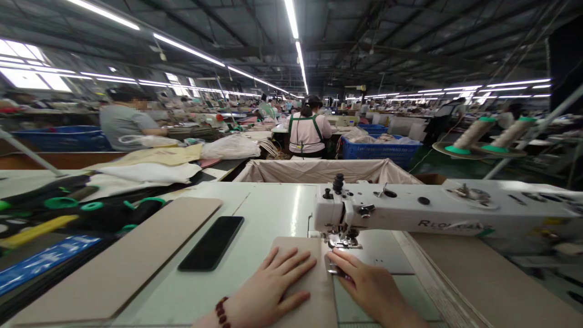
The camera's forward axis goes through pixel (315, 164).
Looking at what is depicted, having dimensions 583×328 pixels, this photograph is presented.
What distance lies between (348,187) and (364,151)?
1.174 meters

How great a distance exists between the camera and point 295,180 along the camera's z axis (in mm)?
1018

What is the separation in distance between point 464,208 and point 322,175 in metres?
0.810

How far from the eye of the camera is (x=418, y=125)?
12.642 ft

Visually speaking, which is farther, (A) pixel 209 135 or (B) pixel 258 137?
(B) pixel 258 137

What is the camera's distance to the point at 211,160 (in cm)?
85.1

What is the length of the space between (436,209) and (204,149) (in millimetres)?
1075

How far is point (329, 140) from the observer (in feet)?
6.078

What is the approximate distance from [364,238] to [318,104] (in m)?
1.381

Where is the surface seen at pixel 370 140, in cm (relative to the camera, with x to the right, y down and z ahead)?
(49.8, -29.4, 131.4)

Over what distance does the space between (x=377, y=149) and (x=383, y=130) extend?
1.212 metres

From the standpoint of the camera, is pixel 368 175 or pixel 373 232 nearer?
pixel 373 232

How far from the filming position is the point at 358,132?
1.304 meters

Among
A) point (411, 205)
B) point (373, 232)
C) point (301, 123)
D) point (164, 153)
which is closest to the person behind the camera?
point (411, 205)

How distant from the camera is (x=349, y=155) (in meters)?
1.439

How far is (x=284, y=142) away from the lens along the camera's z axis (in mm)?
2179

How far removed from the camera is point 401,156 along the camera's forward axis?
1.426 meters

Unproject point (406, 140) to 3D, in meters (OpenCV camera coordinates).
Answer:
(0.906, -0.323, 1.433)

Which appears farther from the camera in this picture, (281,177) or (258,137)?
(258,137)

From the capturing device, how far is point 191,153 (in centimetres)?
87.8

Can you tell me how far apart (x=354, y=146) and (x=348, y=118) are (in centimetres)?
62.3

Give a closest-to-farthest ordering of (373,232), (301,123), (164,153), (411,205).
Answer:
(411,205) < (373,232) < (164,153) < (301,123)

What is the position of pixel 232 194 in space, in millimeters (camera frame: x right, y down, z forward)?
(-312, 146, 541)
